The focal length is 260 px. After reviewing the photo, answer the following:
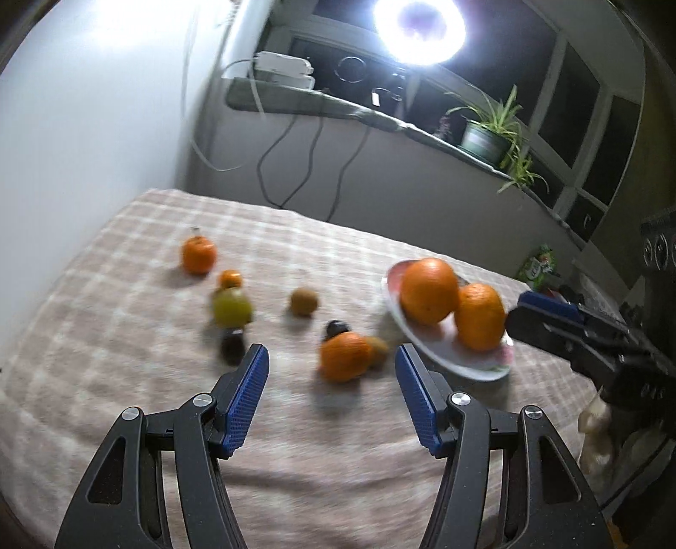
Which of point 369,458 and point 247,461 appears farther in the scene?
point 369,458

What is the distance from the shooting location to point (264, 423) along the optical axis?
0.144 m

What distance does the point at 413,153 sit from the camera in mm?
591

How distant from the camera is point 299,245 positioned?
1.057 ft

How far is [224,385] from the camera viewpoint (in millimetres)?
83

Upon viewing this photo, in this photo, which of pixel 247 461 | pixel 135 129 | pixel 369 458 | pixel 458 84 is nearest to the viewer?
pixel 247 461

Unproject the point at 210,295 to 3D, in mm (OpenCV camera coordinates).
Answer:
(-113, 18, 214)

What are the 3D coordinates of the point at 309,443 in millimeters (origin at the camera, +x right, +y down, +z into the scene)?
(-18, 108, 142)

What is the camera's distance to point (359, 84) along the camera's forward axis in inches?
43.41

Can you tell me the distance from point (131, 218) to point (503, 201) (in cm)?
91.7

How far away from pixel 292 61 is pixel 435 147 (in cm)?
41.1

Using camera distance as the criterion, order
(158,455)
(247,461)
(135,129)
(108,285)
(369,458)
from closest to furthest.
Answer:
(158,455) → (247,461) → (369,458) → (108,285) → (135,129)

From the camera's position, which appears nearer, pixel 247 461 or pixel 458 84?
pixel 247 461

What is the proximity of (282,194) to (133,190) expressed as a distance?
362 millimetres

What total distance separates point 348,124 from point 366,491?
62.9cm

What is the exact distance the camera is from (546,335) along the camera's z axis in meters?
0.092

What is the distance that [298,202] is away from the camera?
2.084 ft

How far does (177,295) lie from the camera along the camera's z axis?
7.85 inches

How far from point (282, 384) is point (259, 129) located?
1.799 ft

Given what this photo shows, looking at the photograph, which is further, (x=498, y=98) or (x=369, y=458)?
(x=498, y=98)

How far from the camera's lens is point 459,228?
739mm

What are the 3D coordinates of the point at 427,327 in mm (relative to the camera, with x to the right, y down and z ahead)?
(96, 56, 266)

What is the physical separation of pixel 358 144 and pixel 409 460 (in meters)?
0.603
